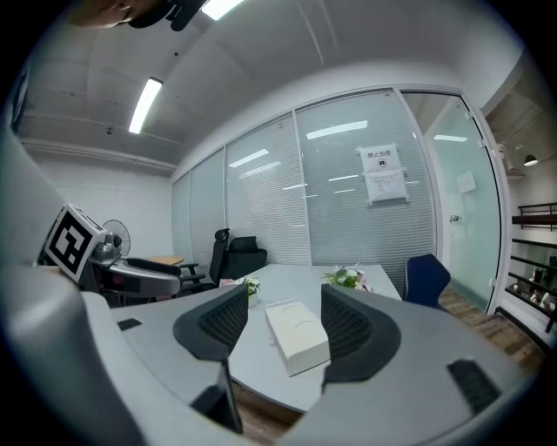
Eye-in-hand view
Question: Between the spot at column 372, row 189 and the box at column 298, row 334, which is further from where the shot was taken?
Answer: The spot at column 372, row 189

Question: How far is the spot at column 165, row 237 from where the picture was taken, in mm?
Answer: 2455 mm

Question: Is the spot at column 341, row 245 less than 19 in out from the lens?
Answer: No

